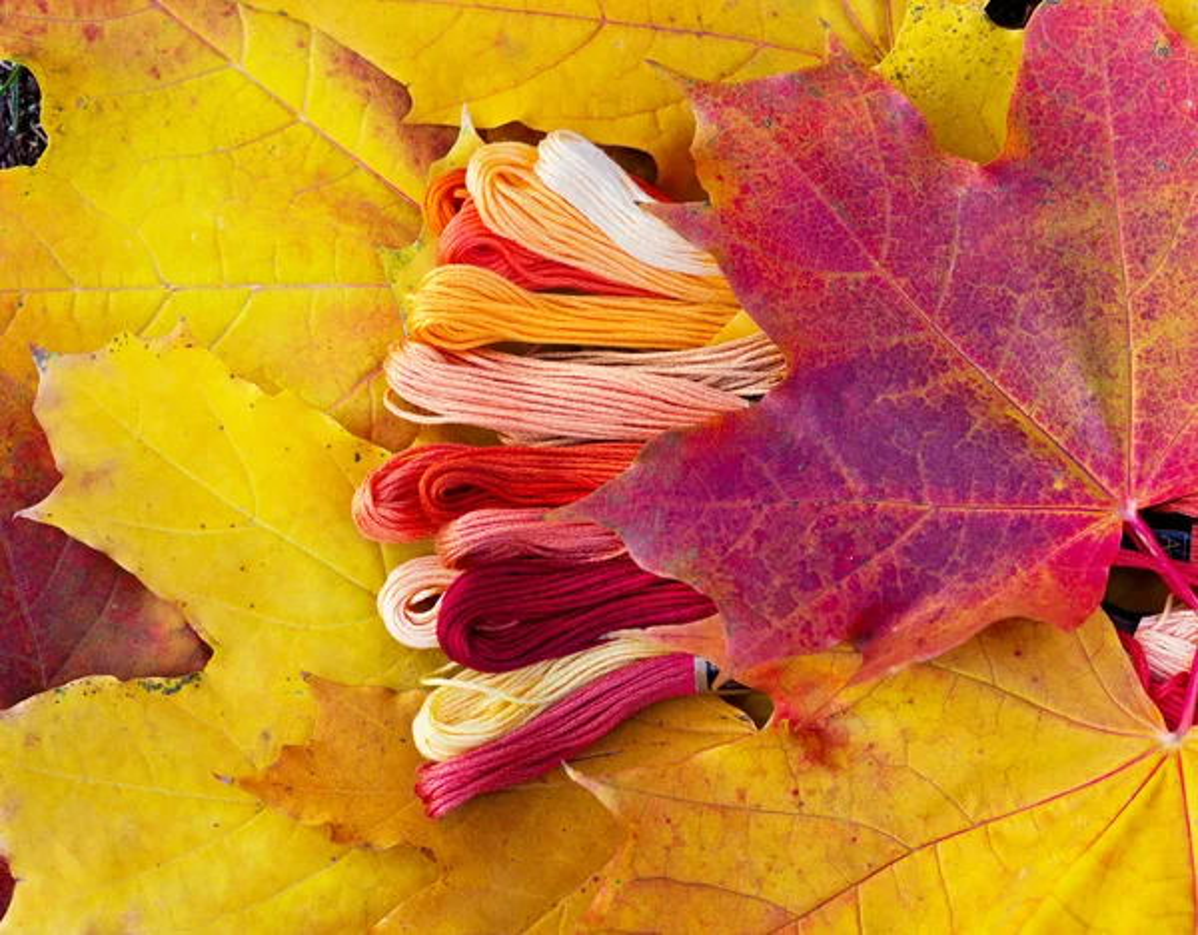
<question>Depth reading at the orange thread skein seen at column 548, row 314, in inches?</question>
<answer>Close to 15.0 in.</answer>
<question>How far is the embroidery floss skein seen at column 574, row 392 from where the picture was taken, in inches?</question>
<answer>Roughly 14.8 in from the viewpoint.</answer>
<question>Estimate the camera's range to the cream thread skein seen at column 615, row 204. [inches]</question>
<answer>About 14.9 in from the camera.</answer>
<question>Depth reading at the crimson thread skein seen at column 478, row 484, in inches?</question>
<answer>I'd estimate 14.8 in.</answer>
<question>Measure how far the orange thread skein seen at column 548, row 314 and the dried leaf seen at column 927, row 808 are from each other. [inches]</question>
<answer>The distance is about 4.5 in.</answer>
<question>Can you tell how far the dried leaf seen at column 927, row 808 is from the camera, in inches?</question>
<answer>Looks like 13.9 in.</answer>
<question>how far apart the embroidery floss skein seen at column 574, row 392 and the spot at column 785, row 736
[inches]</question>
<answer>Somewhere around 2.9 in.</answer>
